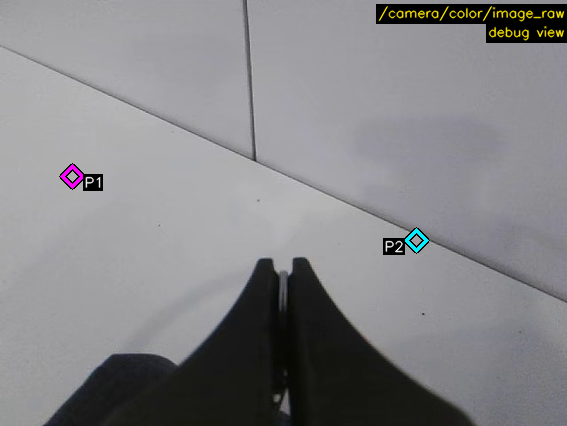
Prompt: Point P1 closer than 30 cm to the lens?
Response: no

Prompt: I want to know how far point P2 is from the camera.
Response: roughly 36.6 cm

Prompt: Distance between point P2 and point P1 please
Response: roughly 31.7 cm

